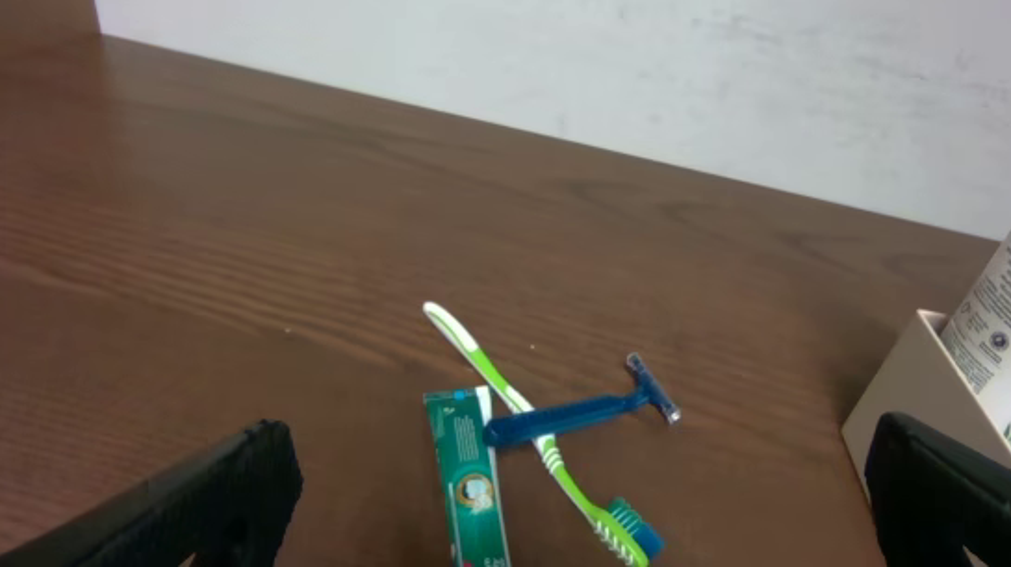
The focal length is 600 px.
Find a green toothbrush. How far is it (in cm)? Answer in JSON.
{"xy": [607, 519], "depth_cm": 25.9}
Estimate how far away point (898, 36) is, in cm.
52.6
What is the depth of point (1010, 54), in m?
0.521
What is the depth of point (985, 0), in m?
0.502
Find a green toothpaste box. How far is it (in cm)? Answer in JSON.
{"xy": [459, 408], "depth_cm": 29.3}
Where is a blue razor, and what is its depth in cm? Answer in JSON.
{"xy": [516, 428], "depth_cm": 28.5}
